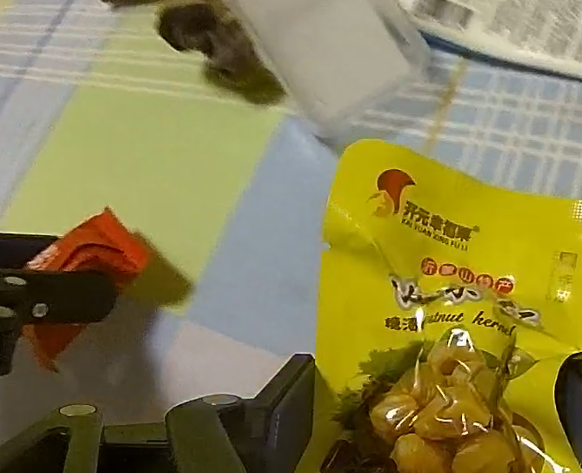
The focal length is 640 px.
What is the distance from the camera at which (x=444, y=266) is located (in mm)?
145

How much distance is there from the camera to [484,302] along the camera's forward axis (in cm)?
13.9

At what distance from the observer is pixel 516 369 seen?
0.427ft

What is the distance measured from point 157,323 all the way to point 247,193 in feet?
0.213

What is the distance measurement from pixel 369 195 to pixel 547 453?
6.9 cm

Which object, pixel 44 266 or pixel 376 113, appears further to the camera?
pixel 376 113

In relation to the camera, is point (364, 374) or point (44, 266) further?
point (44, 266)

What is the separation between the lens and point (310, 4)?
0.255 meters

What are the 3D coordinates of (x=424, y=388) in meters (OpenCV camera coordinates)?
(0.027, 0.032, 0.131)

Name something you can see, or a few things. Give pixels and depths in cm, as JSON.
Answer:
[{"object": "yellow chestnut pouch", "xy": [465, 363], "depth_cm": 13.2}]

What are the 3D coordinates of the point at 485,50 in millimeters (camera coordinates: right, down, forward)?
(77, -76, 248)

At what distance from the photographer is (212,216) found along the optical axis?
0.272m

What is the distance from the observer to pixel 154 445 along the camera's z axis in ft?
0.304

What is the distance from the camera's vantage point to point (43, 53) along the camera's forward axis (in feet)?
1.297

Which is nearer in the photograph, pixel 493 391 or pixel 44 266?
pixel 493 391

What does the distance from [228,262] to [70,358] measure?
3.35 inches

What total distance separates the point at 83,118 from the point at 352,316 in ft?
0.821

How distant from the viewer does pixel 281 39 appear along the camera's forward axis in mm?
259
